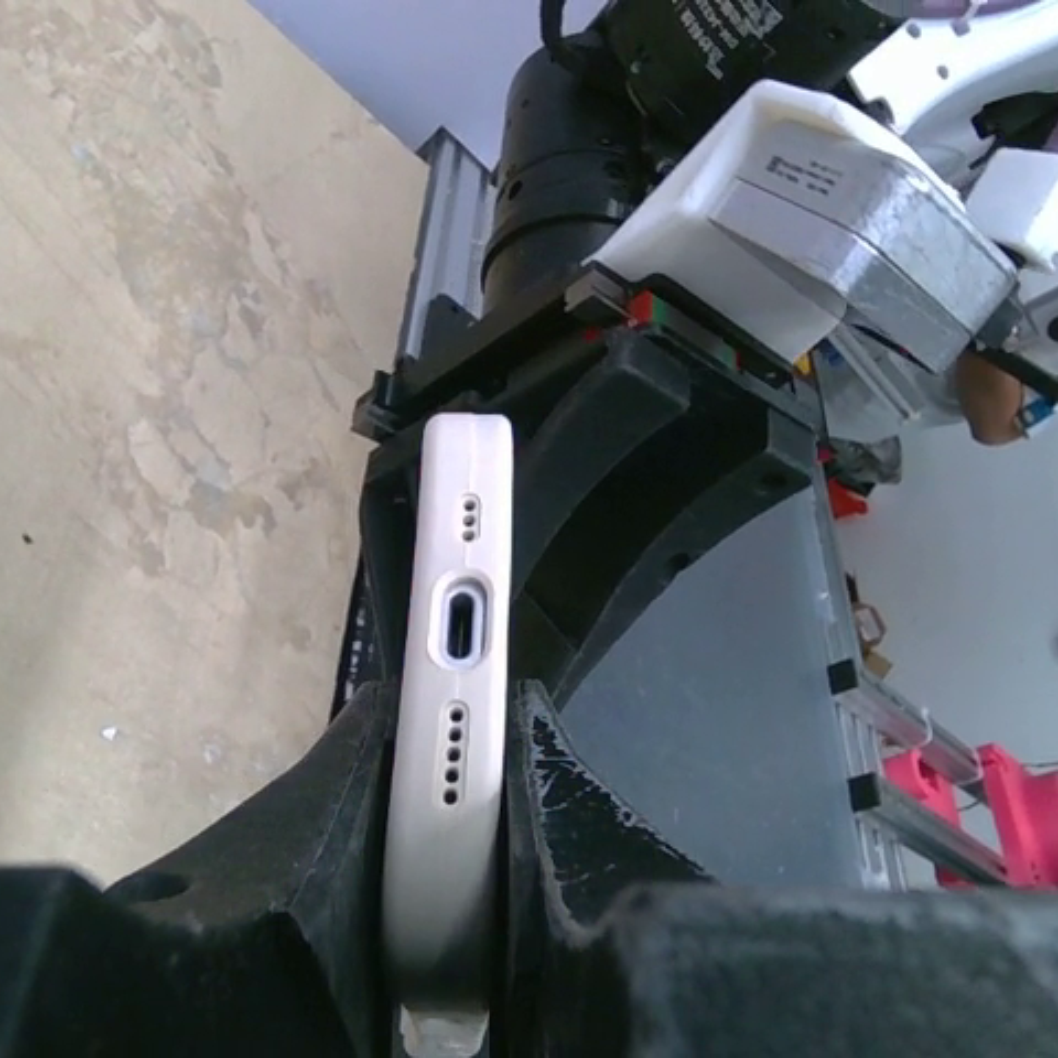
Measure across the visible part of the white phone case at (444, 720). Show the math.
Physical size: about 1.1 cm
Edges: (400, 718), (506, 724)
Size in pixels = sqrt((506 - 400)^2 + (724 - 718)^2) = 106 px
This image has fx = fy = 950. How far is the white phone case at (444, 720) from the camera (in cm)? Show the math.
Distance = focal length * physical size / size in pixels = 950 * 1.1 / 106 = 9.9 cm
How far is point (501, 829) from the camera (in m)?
0.099
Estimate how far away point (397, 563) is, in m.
0.255
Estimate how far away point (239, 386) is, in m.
0.492
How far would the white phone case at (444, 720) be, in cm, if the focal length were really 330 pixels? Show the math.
Distance = focal length * physical size / size in pixels = 330 * 1.1 / 106 = 3.4 cm
